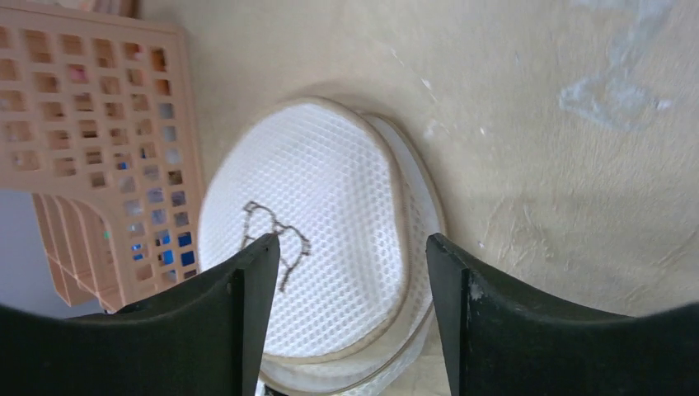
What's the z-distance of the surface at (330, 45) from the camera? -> 8.8 in
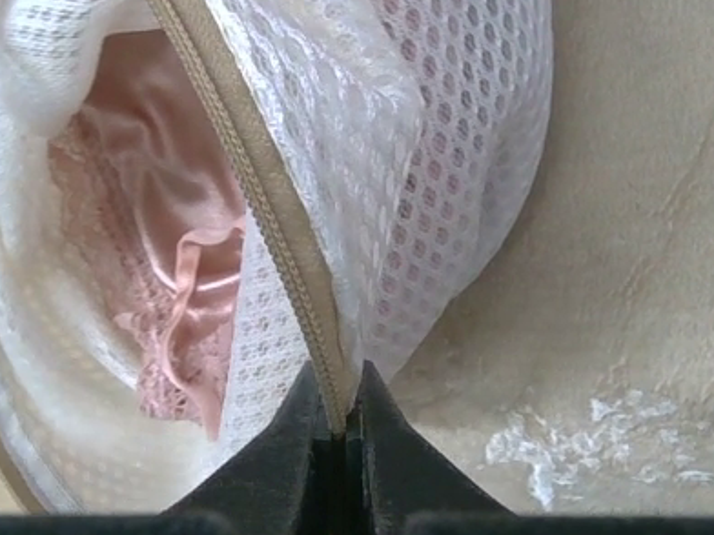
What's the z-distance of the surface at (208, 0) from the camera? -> 4.4 in
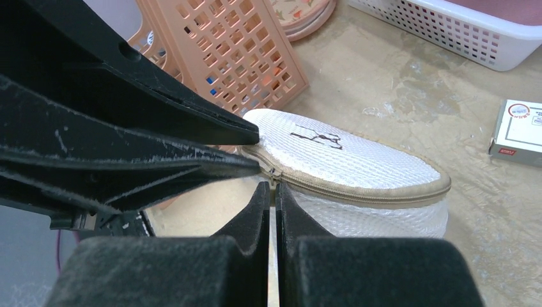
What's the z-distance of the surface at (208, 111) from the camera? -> 5.4 in
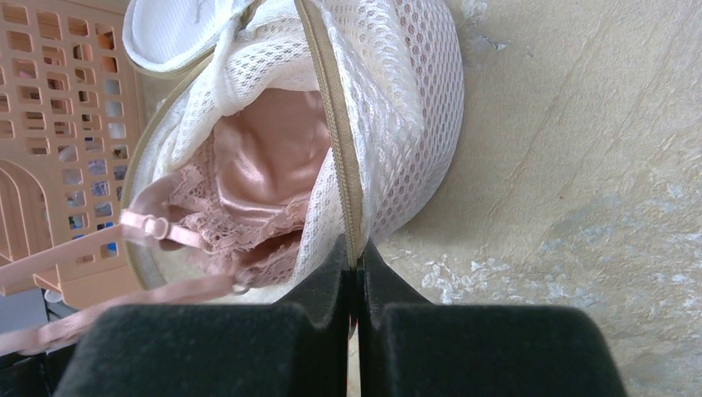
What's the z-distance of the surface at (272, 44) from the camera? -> 5.9 in
